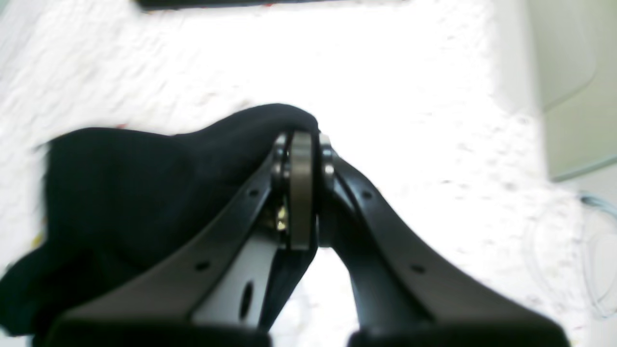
- the spot at pixel (314, 297) z distance from camera: 30 cm
- estimated depth of the spot at pixel (389, 71): 39 cm
- the spot at pixel (235, 33) depth from viewpoint: 39 cm
- the spot at pixel (211, 32) observed depth: 38 cm
